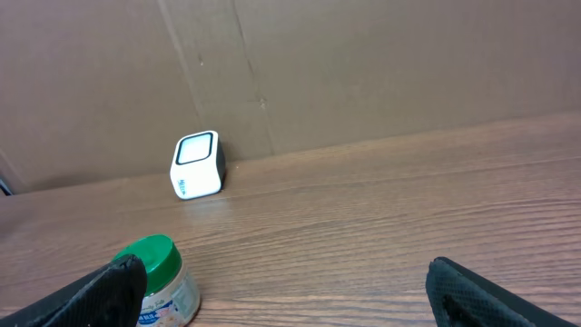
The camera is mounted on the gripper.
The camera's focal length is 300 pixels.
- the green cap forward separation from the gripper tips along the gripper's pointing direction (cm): 15.8
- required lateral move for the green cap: left
